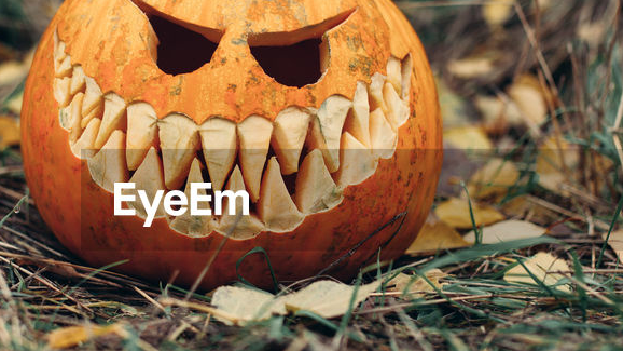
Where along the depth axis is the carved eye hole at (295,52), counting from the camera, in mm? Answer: 598
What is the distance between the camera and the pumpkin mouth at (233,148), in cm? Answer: 53
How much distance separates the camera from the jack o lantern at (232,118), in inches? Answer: 21
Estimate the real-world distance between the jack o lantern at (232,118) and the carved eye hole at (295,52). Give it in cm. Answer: 9
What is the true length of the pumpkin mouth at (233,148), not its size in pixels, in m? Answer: 0.18
